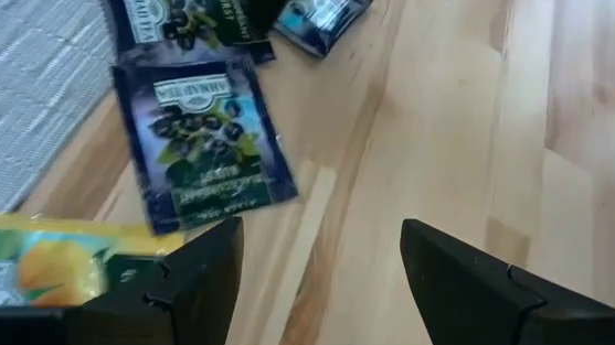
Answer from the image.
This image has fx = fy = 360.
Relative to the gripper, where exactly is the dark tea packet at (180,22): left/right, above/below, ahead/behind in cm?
left 6.6 centimetres, up 6.6 centimetres, forward 8.8 centimetres
